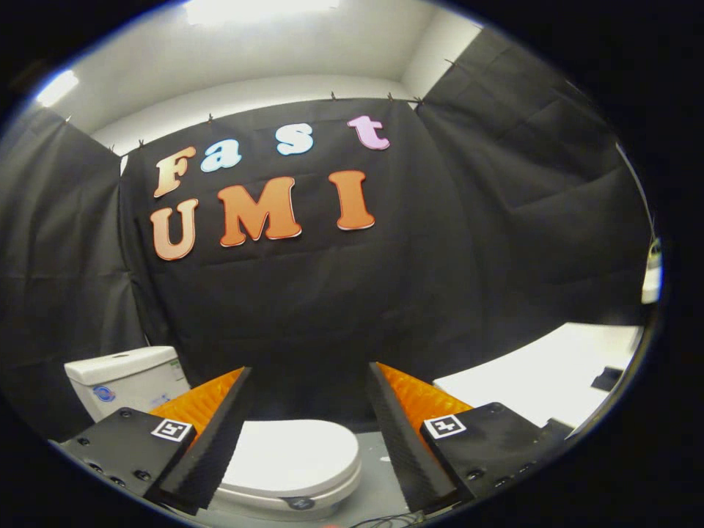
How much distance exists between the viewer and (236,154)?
1.098m

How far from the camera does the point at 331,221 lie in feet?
3.766

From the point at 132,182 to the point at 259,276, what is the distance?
129.6cm

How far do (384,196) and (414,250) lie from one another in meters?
0.356

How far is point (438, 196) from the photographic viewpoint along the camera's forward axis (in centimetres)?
118.6

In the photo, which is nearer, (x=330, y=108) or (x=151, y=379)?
(x=151, y=379)

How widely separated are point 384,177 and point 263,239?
2.433ft

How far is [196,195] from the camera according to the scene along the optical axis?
1.059m

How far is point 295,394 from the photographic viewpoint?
1116 millimetres

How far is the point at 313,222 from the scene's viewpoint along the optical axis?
113.6cm

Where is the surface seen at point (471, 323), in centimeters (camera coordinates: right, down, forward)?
(68.6, 36.8, 117.0)

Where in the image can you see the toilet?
(247, 447)

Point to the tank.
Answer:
(126, 381)

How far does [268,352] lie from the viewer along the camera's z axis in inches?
43.32

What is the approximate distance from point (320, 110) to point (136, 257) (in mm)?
1567

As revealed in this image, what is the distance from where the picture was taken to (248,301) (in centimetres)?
108.9

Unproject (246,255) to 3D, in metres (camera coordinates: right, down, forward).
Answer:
(-0.516, -0.050, 1.086)

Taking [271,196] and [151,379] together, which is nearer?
[151,379]

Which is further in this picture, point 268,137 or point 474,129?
point 268,137

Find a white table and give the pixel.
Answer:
(540, 378)
